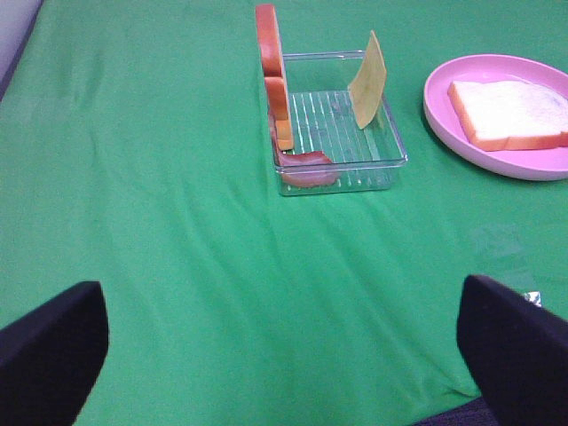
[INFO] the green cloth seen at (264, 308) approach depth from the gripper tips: 0.218 metres
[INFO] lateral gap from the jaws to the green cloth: 0.012 metres to the left
